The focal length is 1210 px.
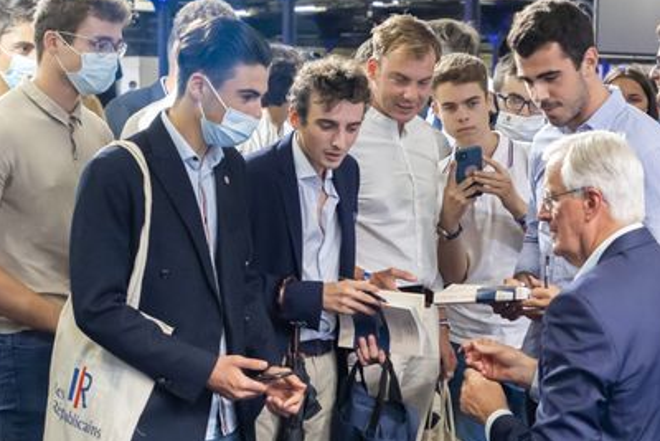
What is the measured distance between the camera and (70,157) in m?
2.66

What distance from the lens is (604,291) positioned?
2039 mm

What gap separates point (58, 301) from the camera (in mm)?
2619

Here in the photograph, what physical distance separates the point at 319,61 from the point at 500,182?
0.60 meters

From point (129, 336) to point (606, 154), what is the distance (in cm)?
93

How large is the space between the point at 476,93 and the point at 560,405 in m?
1.50

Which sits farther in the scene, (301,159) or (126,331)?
(301,159)

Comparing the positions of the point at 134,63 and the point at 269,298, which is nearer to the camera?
the point at 269,298

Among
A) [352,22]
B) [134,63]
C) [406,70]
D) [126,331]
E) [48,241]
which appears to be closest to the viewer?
[126,331]

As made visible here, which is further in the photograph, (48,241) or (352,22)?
(352,22)

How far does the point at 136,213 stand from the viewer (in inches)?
89.3

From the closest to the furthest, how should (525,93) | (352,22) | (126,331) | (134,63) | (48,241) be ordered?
(126,331) → (48,241) → (525,93) → (134,63) → (352,22)

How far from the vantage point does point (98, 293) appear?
7.32 feet

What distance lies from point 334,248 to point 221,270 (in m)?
0.64

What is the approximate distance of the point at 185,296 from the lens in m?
2.33

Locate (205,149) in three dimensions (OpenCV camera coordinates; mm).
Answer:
(-246, -141, 2419)

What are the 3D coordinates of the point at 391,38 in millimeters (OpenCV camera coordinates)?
(165, -485, 3219)

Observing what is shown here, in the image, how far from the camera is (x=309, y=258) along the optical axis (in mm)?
2935

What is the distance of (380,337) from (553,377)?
0.87 metres

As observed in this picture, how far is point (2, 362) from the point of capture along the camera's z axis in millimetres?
2637

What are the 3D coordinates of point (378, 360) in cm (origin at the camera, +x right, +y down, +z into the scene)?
(12, 34, 289)

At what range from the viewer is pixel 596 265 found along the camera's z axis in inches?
83.6

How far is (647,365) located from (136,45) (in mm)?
24703
